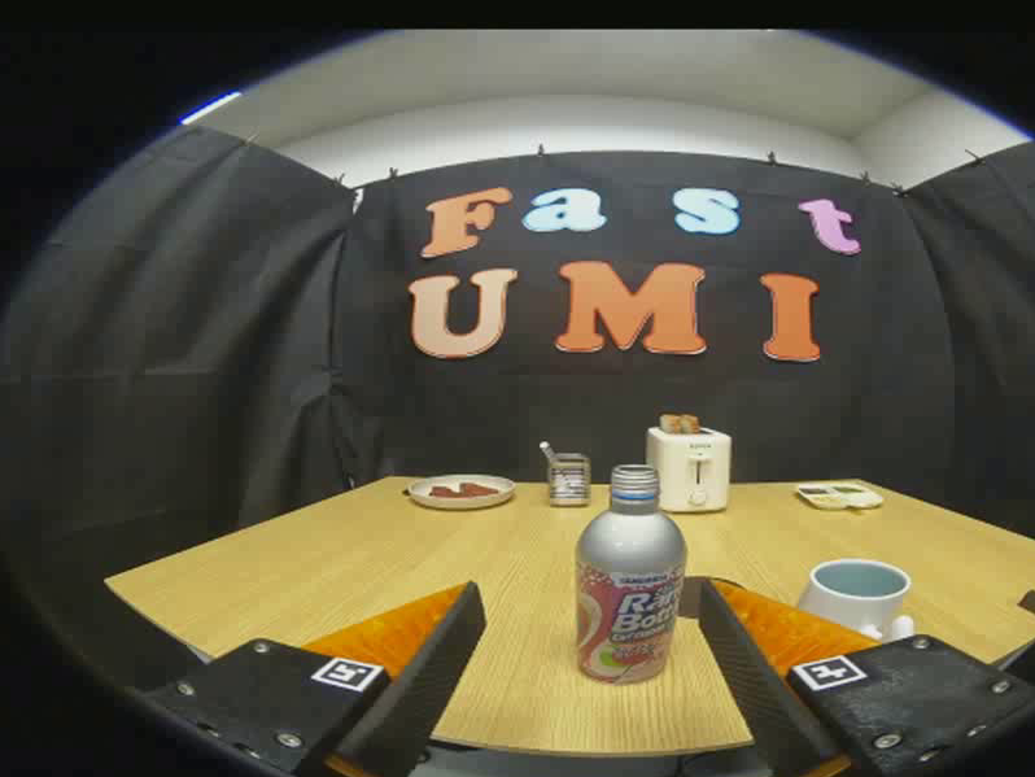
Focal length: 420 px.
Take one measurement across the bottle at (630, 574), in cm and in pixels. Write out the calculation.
True size ≈ 6.1 cm
Edges: (576, 574), (684, 574)
Size in pixels = 684 − 576 = 108 px
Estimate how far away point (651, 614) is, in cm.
22.1
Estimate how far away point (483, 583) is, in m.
0.411
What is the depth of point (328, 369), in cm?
101.8
